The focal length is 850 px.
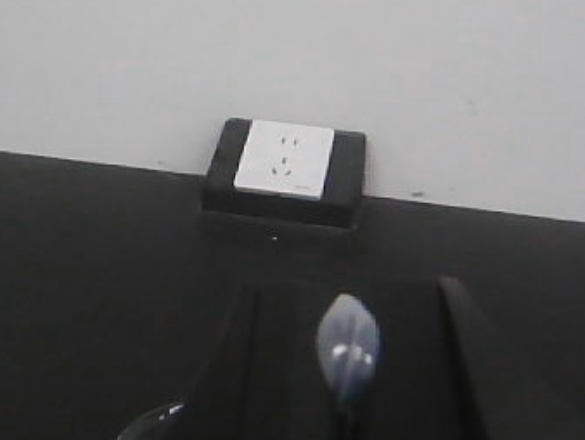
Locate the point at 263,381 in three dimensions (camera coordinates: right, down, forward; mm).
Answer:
(-3, 18, 97)

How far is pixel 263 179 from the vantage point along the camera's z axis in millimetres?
797

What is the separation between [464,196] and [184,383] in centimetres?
38.9

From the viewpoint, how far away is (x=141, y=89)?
0.867m

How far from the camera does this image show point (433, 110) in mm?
812

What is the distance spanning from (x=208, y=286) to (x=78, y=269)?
4.14 inches

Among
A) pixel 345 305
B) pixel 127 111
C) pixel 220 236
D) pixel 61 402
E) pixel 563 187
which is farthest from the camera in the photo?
pixel 127 111

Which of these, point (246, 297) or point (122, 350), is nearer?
point (246, 297)

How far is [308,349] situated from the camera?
0.102 metres

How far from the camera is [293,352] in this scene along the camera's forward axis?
0.333ft

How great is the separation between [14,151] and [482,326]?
2.896ft

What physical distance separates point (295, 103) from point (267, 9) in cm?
9.6

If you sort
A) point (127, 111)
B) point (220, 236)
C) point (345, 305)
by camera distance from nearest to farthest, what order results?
point (345, 305) < point (220, 236) < point (127, 111)

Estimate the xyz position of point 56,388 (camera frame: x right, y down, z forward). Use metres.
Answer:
(-0.144, 0.102, 0.552)

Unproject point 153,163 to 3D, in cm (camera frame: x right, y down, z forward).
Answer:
(-14.5, -5.9, 89.8)

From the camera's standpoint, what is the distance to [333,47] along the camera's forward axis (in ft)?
2.651

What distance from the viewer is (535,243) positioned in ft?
2.534

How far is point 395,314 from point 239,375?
0.022 m

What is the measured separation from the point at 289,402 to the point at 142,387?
1.566 ft

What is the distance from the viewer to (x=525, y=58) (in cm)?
77.5

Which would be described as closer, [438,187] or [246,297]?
[246,297]

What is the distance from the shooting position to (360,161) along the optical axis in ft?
2.683
